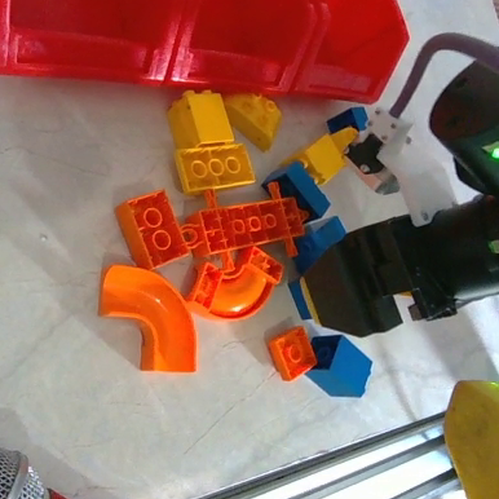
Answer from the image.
Judged from the camera's view, is the sentence 'the blue brick near (341, 371) is not on the gripper's left' false or true?
True

Which way would a fan aimed from the yellow brick near (198, 119) at the blue brick near (341, 371) push the air, left or right as seen by the camera?
Right

A curtain is raised over the photo from its bottom edge. Which of the curved orange arch near (137, 294) or the yellow brick near (198, 119) gets covered first?
The curved orange arch

Suppose a robot must pull the curved orange arch near (137, 294), not push it, so it lines up with the image centre. Which side of the curved orange arch near (137, 294) should the gripper hold, right or left?
Right

